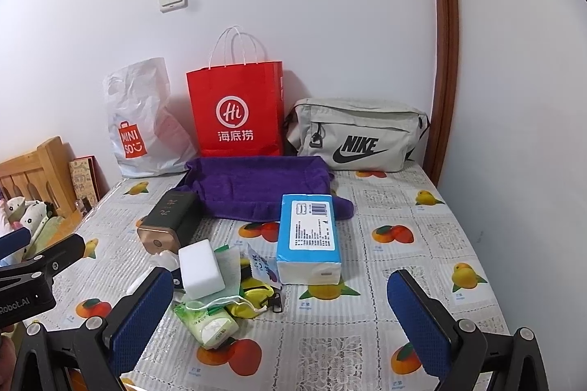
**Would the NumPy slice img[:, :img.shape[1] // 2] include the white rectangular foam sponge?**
yes

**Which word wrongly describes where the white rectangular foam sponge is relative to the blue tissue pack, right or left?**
right

